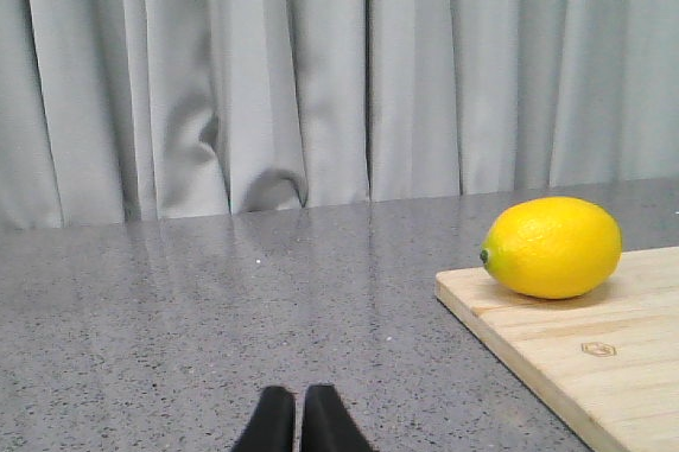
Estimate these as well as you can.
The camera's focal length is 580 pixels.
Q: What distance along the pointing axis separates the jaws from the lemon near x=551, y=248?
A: 224mm
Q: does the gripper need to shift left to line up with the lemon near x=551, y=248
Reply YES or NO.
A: NO
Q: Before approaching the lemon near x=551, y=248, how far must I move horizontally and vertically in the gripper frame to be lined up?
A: right: 150mm / down: 41mm
